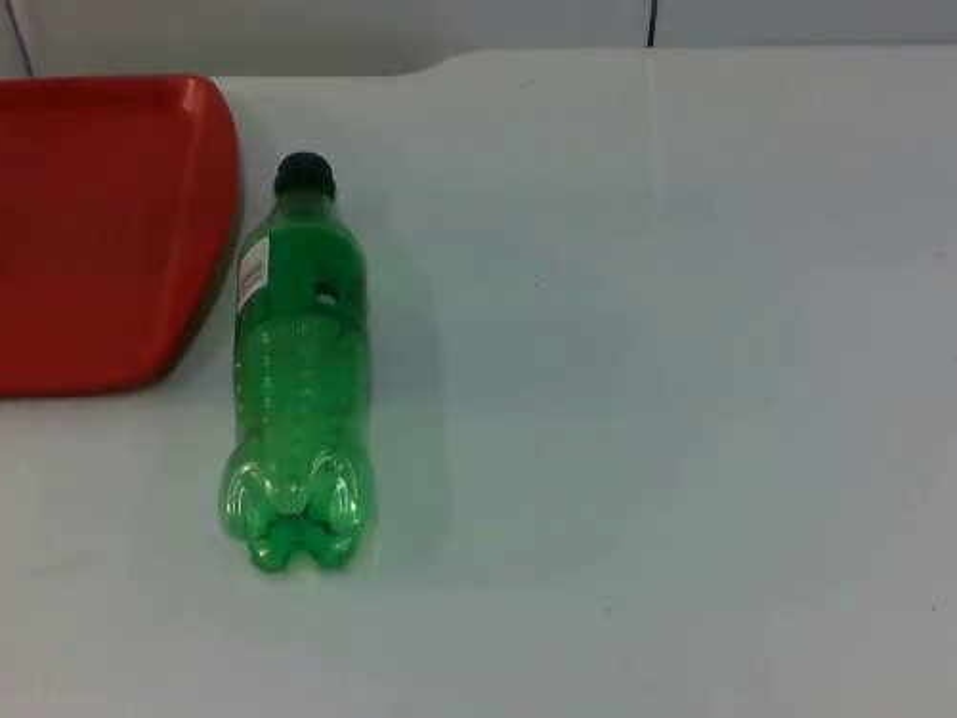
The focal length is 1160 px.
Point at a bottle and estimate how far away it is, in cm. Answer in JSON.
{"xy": [297, 495], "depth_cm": 44.8}
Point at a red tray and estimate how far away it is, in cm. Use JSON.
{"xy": [33, 228], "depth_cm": 62.5}
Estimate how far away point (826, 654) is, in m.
0.448
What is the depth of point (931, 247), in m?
0.597
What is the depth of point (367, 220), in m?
0.628
